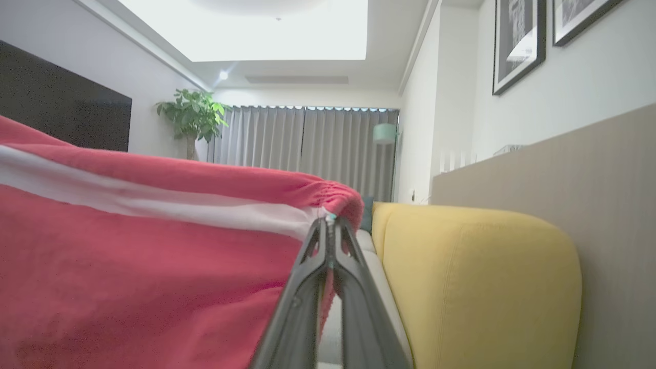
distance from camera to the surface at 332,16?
2.288 m
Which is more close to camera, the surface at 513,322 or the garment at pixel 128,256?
the garment at pixel 128,256
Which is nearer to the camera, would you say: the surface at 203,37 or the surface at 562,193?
the surface at 562,193
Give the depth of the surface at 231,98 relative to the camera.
4.051 m
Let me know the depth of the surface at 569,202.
0.584 m
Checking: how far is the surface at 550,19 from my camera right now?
1.032 m
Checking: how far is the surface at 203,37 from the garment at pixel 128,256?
3.387 m
